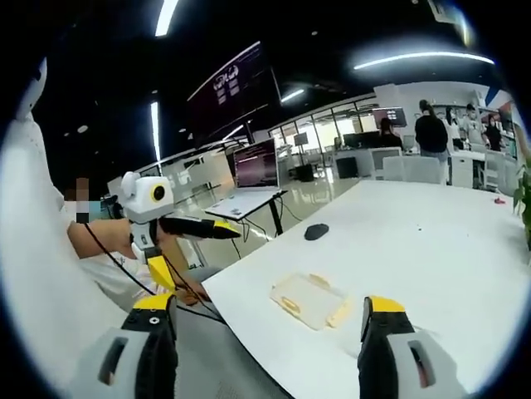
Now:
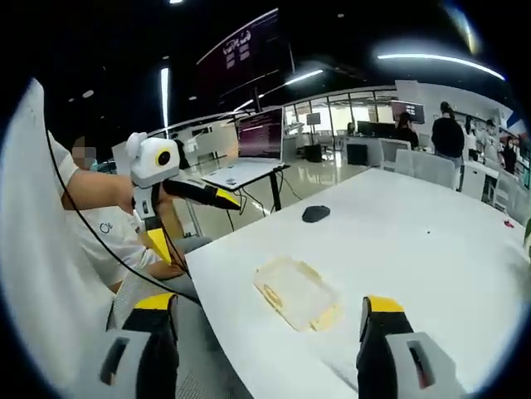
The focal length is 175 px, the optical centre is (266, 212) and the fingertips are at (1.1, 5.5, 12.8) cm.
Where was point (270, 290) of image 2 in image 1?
[288, 300]
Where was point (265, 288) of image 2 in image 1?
[282, 299]
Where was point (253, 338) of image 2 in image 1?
[278, 343]
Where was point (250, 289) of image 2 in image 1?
[268, 303]
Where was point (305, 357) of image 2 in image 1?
[327, 350]
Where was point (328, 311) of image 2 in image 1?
[340, 310]
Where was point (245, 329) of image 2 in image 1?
[270, 336]
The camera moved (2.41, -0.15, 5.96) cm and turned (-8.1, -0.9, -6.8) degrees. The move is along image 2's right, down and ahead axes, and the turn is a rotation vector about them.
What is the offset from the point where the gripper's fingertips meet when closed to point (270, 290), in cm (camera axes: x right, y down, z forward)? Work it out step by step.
Match in image 1: (288, 300)
Lens distortion: too large to triangulate
Depth by eye ≈ 30.3 cm
Right of the camera ≈ 0.8 cm
Down from the camera ≈ 14.5 cm
Offset = (right, down, depth) - fingertips = (0.8, 14.5, 30.3) - (1.1, 5.5, 12.8) = (-0.3, 9.0, 17.5) cm
Is that point where the fingertips would close? no
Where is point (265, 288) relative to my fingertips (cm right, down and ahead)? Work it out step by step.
Match in image 1: (282, 299)
Lens distortion: too large to triangulate
Depth by eye ≈ 32.0 cm
Right of the camera ≈ -0.3 cm
Down from the camera ≈ 14.8 cm
Offset = (right, down, depth) - fingertips = (-0.3, 14.8, 32.0) - (1.1, 5.5, 12.8) = (-1.4, 9.3, 19.2) cm
Is that point where the fingertips would close? no
